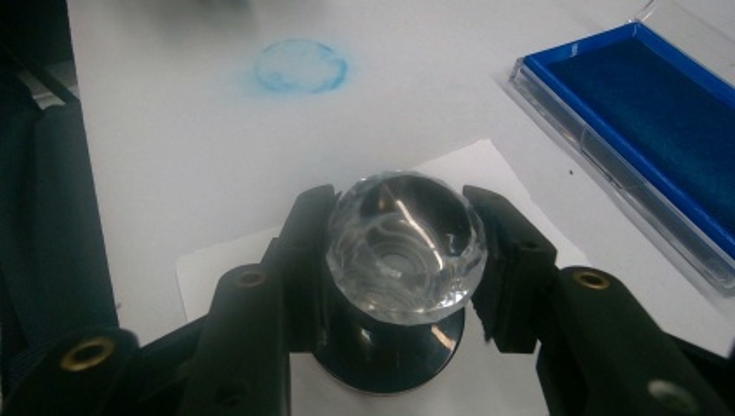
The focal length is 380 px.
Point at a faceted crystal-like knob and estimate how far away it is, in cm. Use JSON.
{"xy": [406, 252], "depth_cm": 8.3}
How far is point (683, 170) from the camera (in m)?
0.159
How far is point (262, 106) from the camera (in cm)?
18.4
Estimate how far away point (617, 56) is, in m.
0.199
